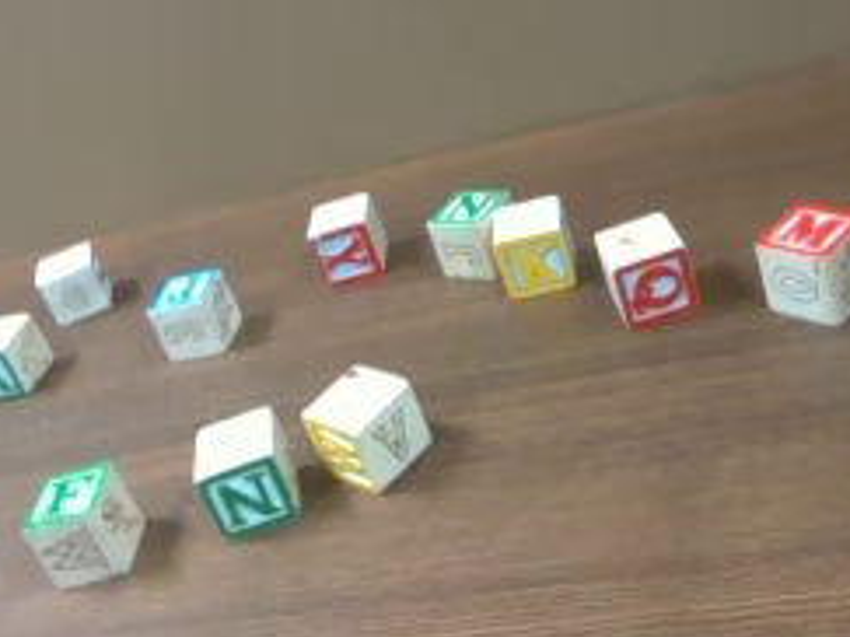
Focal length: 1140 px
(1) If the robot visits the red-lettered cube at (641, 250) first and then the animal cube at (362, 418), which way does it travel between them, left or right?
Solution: left
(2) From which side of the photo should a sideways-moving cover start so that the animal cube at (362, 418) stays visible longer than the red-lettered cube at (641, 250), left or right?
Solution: right
